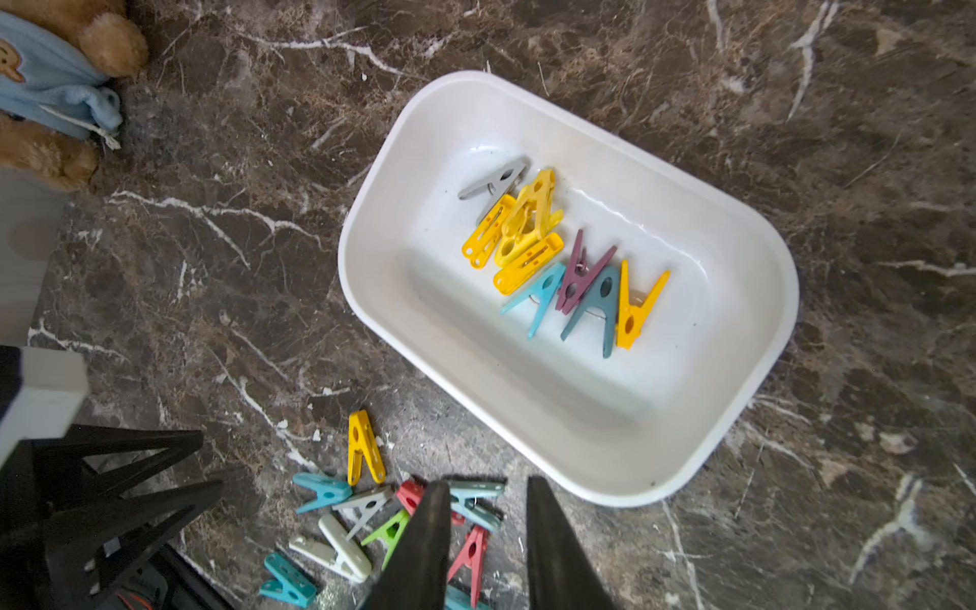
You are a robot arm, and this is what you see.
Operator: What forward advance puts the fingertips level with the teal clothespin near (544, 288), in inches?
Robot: 6 in
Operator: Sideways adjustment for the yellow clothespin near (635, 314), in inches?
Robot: right 4 in
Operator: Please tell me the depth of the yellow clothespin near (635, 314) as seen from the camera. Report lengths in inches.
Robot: 9 in
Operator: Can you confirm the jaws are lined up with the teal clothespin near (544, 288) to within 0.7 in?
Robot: no
